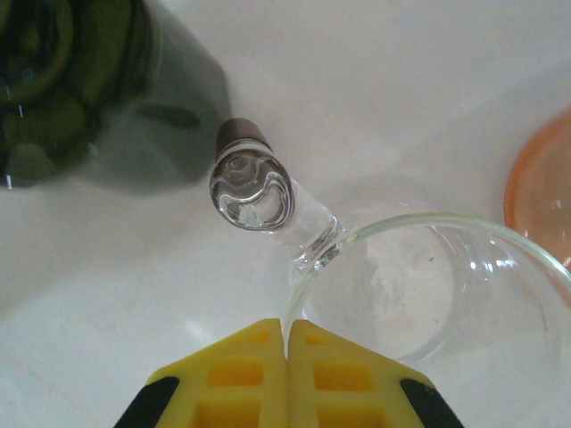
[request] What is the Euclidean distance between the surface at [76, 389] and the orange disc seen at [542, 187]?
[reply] 291 millimeters
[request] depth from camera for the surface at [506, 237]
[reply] 174 millimeters
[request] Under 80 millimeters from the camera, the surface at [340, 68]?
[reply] no
